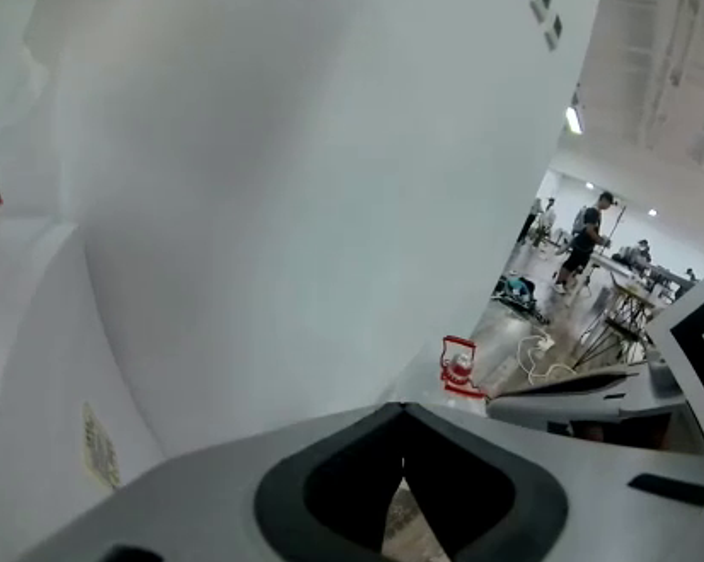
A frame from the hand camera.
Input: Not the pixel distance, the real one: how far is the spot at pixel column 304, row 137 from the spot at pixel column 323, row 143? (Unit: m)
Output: 0.027 m
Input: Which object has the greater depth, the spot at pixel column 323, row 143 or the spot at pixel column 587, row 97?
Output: the spot at pixel column 587, row 97
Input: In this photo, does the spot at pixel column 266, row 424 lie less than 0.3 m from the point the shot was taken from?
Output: no
